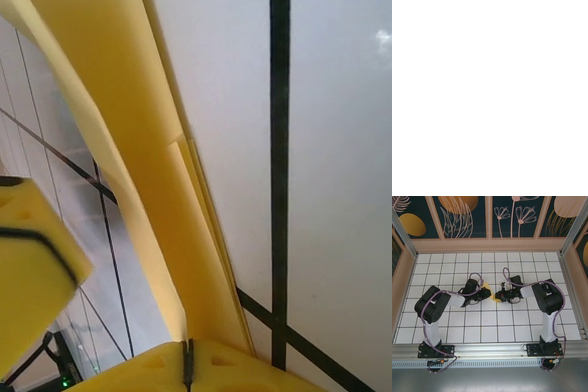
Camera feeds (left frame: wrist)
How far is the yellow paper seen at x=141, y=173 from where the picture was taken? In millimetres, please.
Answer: 90 millimeters
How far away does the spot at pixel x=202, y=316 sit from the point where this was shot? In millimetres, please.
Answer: 92 millimeters
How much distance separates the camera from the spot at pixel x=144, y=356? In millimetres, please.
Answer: 79 millimeters
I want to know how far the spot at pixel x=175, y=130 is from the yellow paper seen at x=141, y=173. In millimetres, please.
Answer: 13 millimeters
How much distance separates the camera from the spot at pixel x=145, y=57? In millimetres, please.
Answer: 84 millimeters
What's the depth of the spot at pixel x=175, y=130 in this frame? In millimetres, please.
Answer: 84 millimeters
